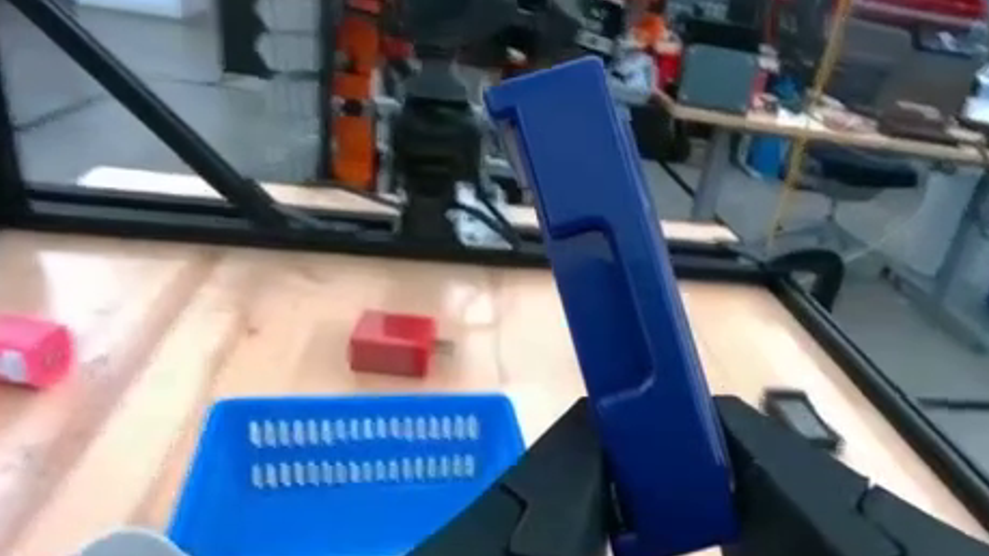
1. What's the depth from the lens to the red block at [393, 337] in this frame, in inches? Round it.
19 in
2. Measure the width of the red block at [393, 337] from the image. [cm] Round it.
5 cm
